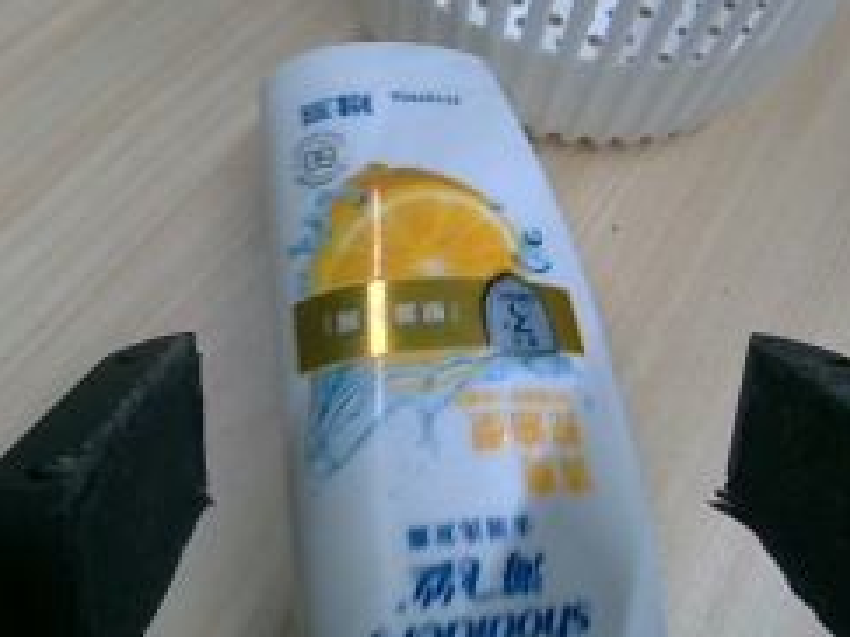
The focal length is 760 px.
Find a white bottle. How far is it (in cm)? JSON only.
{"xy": [480, 610], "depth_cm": 10.6}
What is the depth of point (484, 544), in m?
0.109
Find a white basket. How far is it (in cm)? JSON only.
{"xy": [634, 12], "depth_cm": 14.2}
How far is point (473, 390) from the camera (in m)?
0.120
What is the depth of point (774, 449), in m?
0.087
